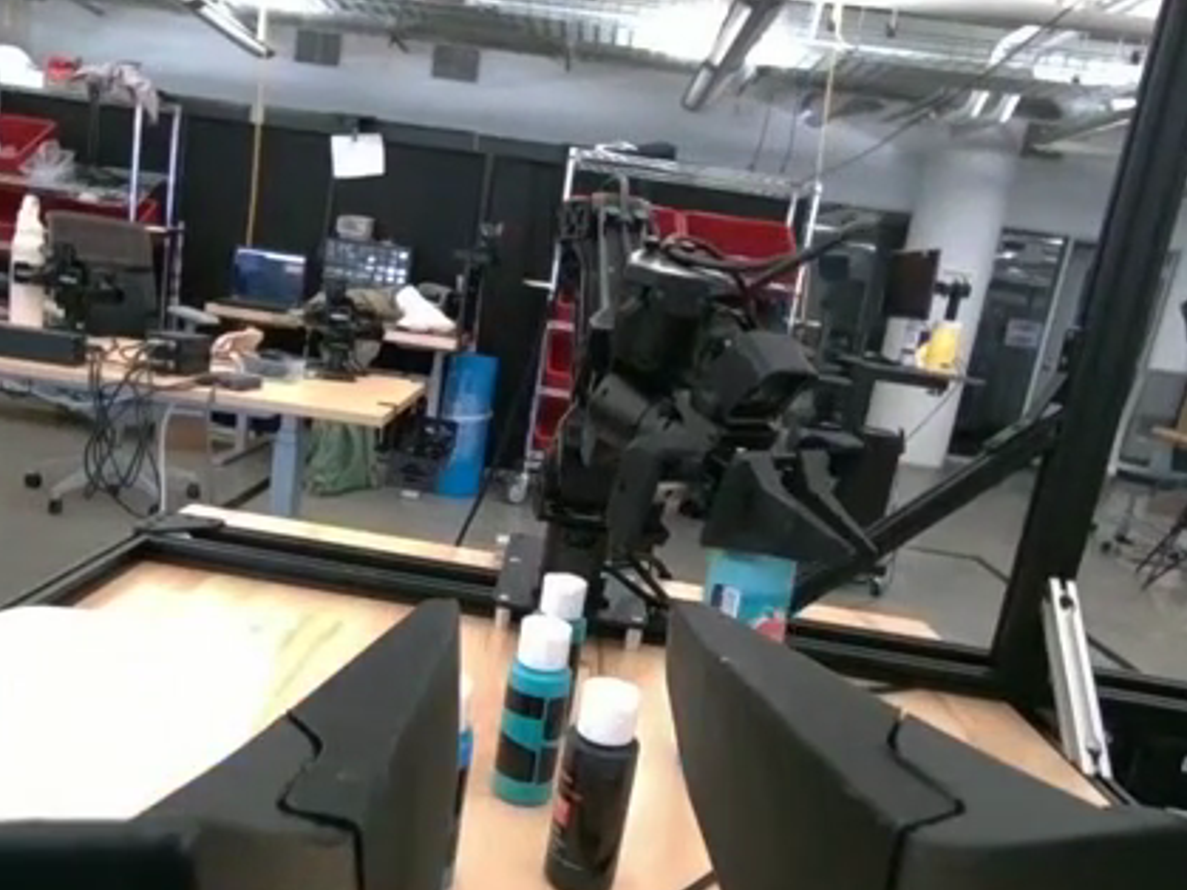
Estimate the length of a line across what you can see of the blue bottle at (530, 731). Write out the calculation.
True size ≈ 10.3 cm
Edge pixels: (516, 804), (553, 618)
Size in the image = √((553 − 516)² + (804 − 618)²) = 190 px
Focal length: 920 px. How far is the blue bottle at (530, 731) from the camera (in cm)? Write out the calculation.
Depth = focal length × true size ÷ size in the image = 920 × 10.3 ÷ 190 = 49.9 cm
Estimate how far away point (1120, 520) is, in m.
5.204
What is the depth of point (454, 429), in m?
4.351
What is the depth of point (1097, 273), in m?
0.661
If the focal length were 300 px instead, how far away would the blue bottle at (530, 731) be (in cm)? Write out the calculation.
Depth = focal length × true size ÷ size in the image = 300 × 10.3 ÷ 190 = 16.3 cm
